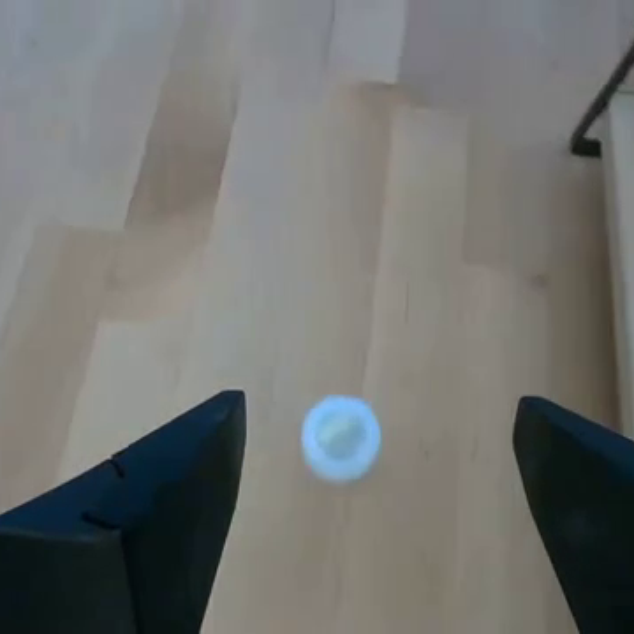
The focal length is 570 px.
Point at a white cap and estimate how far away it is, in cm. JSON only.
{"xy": [339, 425], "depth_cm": 22.5}
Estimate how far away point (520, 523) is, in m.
0.272
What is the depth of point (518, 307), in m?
0.307
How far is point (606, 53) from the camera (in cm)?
36.5
